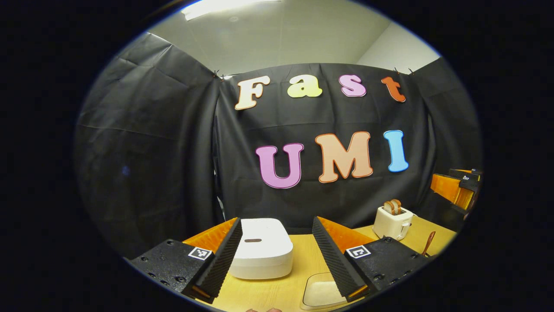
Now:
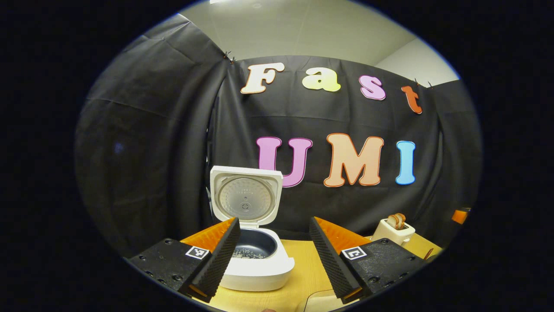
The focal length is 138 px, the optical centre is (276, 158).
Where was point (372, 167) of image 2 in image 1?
[362, 159]
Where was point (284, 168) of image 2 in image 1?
[282, 172]
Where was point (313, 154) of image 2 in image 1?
[305, 156]
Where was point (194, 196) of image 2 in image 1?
[207, 205]
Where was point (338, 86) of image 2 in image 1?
[320, 91]
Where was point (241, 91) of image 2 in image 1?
[235, 107]
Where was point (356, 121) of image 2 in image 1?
[341, 119]
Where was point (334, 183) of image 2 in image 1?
[329, 179]
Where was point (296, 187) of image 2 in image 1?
[296, 187]
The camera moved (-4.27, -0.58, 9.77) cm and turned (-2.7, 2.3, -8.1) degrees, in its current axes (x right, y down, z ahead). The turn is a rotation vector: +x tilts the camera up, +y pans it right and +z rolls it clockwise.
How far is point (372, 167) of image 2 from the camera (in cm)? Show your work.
In image 1: (362, 159)
Lens distortion: too large to triangulate
Depth ≈ 58.2 cm
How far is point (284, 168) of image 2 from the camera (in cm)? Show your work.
In image 1: (282, 172)
Lens distortion: small
With the camera's turn undone = (282, 172) rotated by (2.7, -2.3, 8.1) degrees = (275, 166)
Parallax in x = 275 − 284 = -9 px, too small to triangulate
Depth ≈ 71.4 cm
